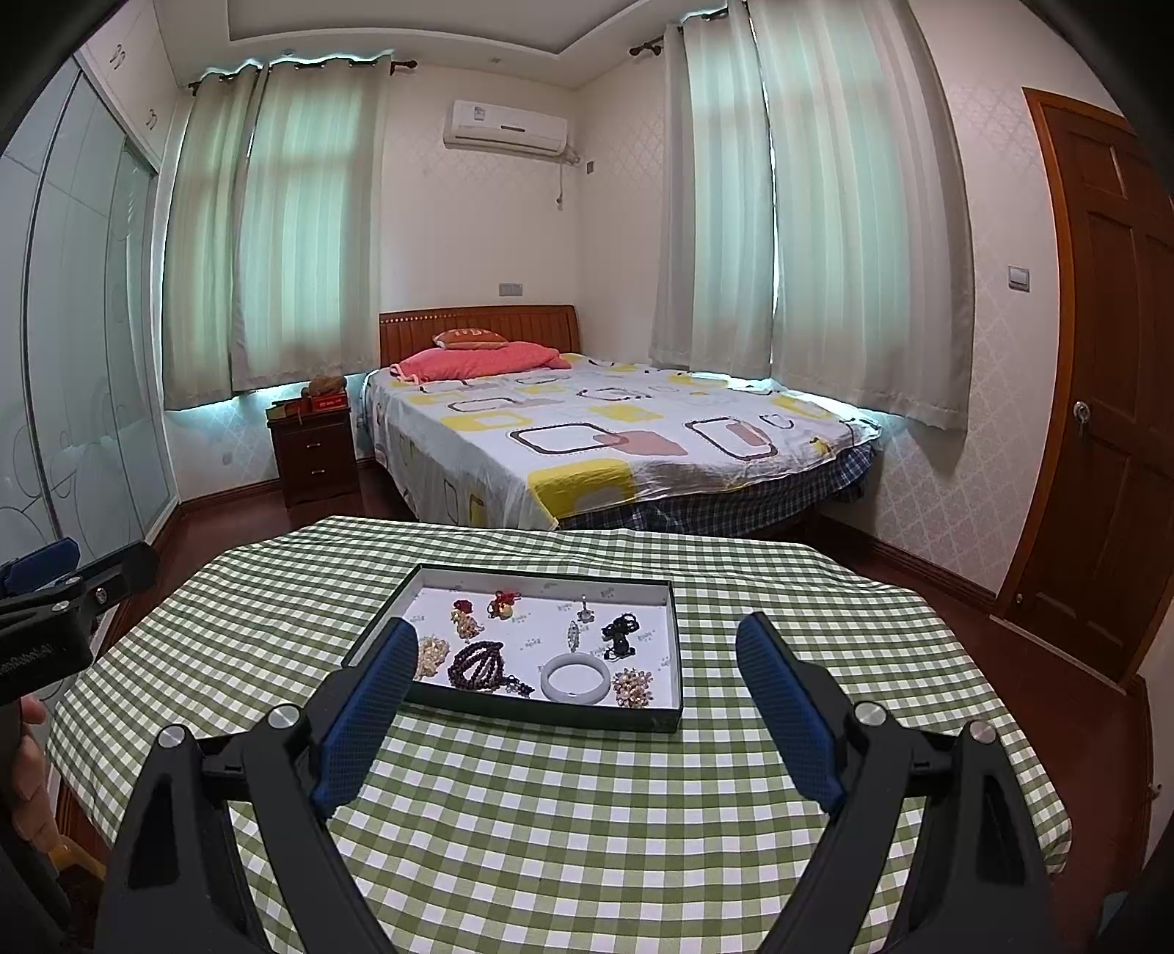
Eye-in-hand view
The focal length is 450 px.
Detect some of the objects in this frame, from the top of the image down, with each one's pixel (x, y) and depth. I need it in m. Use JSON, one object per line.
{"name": "white air conditioner", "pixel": [469, 125], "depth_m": 2.034}
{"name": "red pillow", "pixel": [434, 364], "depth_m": 2.231}
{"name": "bed", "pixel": [593, 444], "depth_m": 0.992}
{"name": "wooden nightstand", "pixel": [314, 453], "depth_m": 2.084}
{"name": "black jewelry tray", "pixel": [547, 603], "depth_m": 0.558}
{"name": "dark bead bracelet", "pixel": [478, 666], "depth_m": 0.433}
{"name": "bed", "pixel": [464, 833], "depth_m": 0.267}

